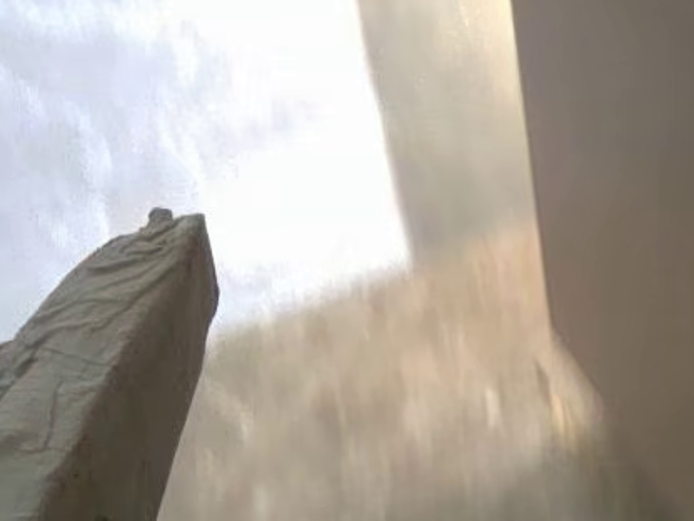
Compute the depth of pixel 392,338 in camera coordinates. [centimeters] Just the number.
79.1
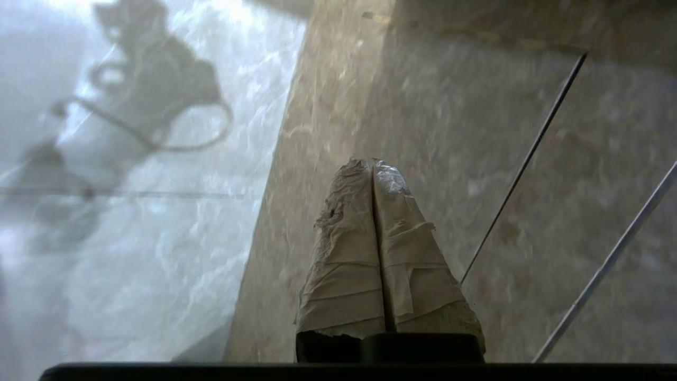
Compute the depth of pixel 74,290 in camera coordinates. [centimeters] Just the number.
62.3
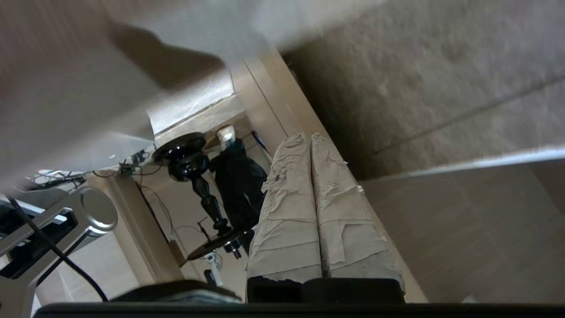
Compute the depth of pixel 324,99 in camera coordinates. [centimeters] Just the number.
66.4
